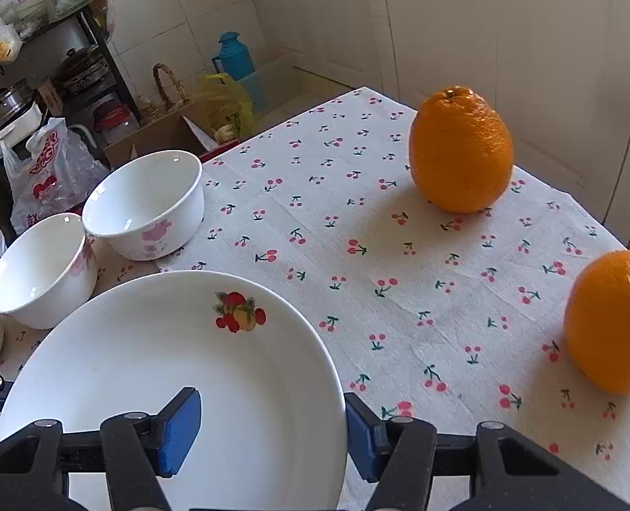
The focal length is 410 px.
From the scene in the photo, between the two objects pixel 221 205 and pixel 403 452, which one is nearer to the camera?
pixel 403 452

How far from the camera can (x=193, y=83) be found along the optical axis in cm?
169.1

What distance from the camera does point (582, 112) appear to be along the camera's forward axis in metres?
0.735

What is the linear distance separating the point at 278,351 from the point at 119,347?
83 mm

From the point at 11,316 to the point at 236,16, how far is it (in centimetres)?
178.2

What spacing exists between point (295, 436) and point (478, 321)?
0.504 feet

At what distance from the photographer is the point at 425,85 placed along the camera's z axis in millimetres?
1148

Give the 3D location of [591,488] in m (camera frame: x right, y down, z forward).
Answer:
(0.053, 0.040, 0.055)

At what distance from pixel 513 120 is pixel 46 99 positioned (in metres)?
1.456

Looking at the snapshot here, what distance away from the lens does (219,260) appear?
0.317 meters

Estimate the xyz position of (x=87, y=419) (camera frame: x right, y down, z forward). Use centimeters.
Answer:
(-10.5, 7.5, 16.0)

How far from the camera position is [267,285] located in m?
0.293

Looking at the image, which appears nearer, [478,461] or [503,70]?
[478,461]

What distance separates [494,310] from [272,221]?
186mm

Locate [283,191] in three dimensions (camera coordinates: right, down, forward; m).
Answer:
(-0.027, -0.057, 0.360)

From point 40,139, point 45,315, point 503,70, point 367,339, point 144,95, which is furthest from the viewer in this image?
point 144,95

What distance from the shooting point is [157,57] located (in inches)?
60.82

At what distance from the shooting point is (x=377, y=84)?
1347 mm

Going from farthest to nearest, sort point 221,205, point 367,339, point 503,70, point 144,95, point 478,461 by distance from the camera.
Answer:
point 144,95 → point 503,70 → point 221,205 → point 367,339 → point 478,461

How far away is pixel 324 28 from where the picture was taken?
1371 mm

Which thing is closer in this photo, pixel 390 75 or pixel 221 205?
pixel 221 205

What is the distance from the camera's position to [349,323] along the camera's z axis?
26.0 cm

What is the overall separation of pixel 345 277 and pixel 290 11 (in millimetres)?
1550
